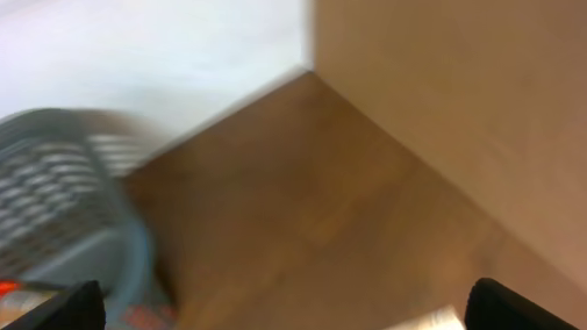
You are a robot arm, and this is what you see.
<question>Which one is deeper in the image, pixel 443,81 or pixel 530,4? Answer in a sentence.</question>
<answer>Comparing pixel 443,81 and pixel 530,4, the more distant object is pixel 443,81.</answer>
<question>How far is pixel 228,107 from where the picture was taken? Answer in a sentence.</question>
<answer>Relative to the camera, pixel 228,107 sits at a depth of 82 centimeters.</answer>
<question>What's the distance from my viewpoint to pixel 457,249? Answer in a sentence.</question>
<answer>Pixel 457,249 has a depth from the camera of 62 centimeters.</answer>
